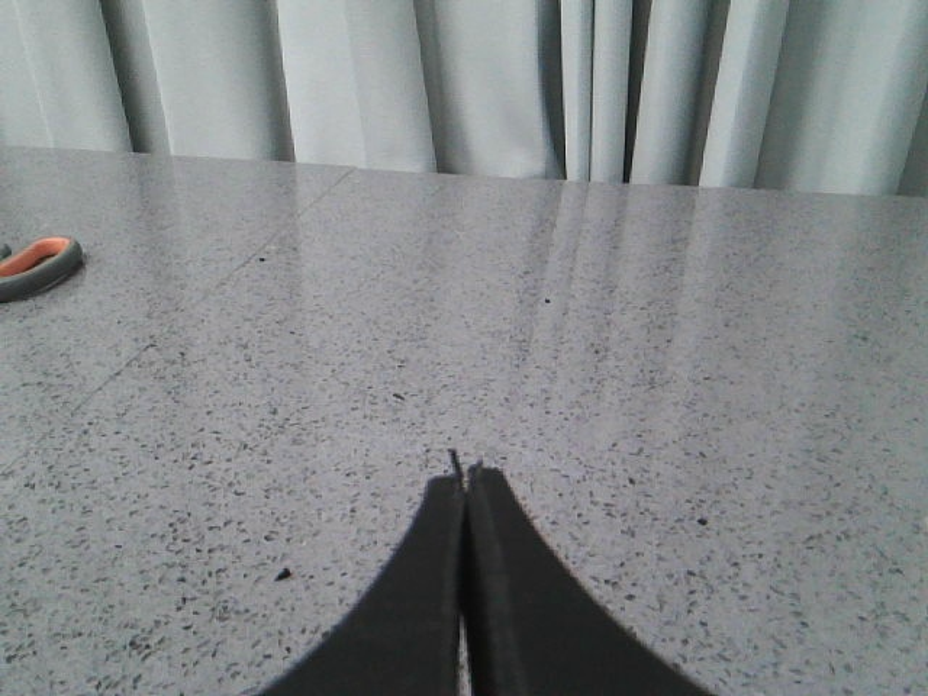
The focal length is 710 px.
**Question:** To get my fingers lined up with the scissors near (50, 260), which way and how far do I move sideways?
**Answer:** left 228mm

**Question:** What forward distance along the approach axis separates the fingertips from the scissors near (50, 260)?
**Answer:** 289mm

